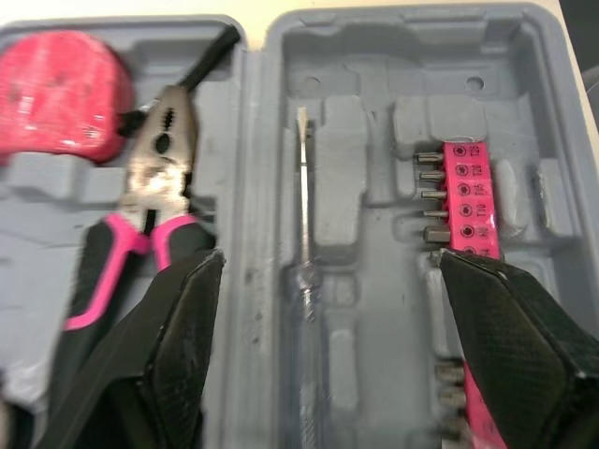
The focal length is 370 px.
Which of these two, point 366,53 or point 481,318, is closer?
point 481,318

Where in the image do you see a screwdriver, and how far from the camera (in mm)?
(305, 234), 132 mm

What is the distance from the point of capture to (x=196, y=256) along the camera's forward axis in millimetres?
91

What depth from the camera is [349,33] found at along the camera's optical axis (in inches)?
5.99

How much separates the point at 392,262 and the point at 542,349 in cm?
7.2

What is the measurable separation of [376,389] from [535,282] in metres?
0.068

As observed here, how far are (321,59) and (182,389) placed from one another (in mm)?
140

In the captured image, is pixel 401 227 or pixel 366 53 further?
pixel 366 53

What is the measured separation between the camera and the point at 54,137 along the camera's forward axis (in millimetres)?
146

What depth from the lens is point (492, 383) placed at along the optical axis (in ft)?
0.245

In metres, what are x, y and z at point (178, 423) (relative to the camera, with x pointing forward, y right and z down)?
(0.066, -0.022, 0.036)

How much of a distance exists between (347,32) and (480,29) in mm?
55

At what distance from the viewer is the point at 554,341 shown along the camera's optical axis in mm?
60

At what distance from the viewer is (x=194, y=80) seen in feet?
0.515

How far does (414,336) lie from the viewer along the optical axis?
4.89 inches

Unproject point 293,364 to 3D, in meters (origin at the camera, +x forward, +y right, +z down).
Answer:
(0.122, -0.002, 0.047)

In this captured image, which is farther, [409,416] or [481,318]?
[409,416]

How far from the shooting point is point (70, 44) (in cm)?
15.4

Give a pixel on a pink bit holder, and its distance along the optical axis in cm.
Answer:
[468,214], 12.8 cm
